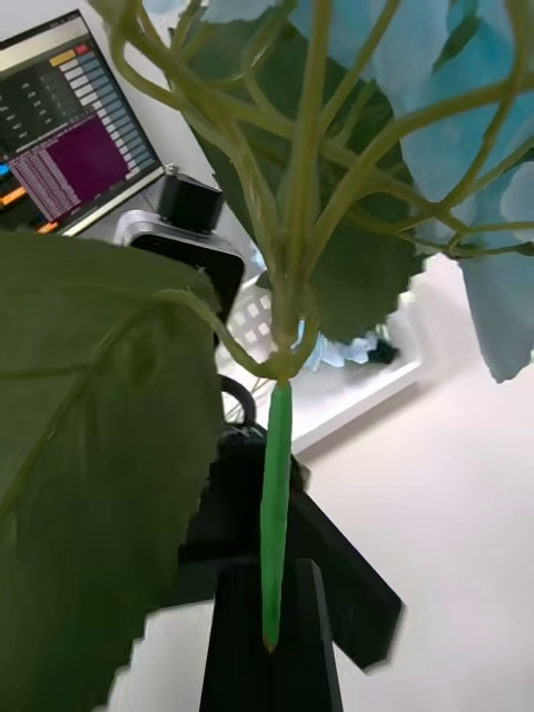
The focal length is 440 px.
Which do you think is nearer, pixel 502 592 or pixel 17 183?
pixel 502 592

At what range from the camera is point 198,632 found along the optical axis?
44.5cm

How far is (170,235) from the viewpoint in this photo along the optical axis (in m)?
0.136

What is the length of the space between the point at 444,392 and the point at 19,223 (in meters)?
1.746

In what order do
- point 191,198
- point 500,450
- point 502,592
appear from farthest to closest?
point 500,450 → point 502,592 → point 191,198

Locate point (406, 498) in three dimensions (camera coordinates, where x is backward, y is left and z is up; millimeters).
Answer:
(-454, -151, -147)

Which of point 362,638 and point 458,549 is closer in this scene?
point 362,638

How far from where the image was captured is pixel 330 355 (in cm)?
56.3

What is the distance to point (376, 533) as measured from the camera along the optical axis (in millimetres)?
442

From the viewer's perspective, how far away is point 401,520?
17.36 inches

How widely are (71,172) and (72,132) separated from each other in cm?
15.6

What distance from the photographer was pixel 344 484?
497 mm

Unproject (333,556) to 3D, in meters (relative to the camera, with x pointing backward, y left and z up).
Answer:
(-0.135, -0.022, -0.062)

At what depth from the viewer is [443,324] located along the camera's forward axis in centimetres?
60.7

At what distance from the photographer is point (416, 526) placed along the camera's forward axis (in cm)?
43.0

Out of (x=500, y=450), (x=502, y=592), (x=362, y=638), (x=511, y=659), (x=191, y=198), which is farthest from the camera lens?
(x=500, y=450)

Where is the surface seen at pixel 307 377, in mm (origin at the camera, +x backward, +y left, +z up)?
(-636, -67, -29)

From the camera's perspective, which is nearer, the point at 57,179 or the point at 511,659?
the point at 511,659

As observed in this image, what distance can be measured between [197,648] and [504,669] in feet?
0.905

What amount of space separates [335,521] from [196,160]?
6.305 ft

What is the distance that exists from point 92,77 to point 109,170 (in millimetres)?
358

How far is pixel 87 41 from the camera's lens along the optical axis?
1.717m

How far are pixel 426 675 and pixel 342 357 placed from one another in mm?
339
